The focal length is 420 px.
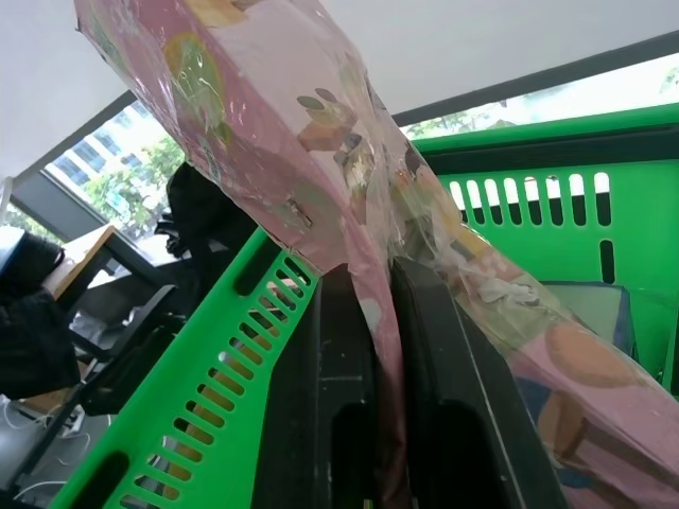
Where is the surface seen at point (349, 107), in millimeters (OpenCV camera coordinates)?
(2, -32, 91)

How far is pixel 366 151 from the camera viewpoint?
8.9 cm

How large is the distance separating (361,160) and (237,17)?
37 mm

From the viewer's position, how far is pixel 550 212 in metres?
0.303

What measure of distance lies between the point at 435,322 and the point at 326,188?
3.2cm

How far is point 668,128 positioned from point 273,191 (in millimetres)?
235

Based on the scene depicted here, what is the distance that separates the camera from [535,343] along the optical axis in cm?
9.1

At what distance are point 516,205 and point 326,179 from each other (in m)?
0.280

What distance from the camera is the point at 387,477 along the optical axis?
0.065 metres

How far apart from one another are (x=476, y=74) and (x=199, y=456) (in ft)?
1.975

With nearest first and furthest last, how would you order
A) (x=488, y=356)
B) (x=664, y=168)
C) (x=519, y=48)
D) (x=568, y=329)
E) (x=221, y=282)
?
(x=488, y=356), (x=568, y=329), (x=664, y=168), (x=221, y=282), (x=519, y=48)

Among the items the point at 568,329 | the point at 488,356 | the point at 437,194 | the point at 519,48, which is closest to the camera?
the point at 488,356

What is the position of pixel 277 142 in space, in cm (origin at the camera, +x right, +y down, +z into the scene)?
(-1.2, -2.2, 7.9)

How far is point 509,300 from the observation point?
0.101 m

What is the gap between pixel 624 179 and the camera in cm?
25.5

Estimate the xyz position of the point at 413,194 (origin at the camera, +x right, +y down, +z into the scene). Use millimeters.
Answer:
(20, -17, 114)

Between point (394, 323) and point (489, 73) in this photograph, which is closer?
point (394, 323)

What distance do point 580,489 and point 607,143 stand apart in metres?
0.233

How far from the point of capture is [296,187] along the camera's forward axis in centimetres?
8.5

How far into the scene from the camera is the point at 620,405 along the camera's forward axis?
7.8 cm

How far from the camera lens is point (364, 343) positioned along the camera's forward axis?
0.063 meters

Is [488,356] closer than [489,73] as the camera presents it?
Yes

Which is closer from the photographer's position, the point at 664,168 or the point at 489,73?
the point at 664,168
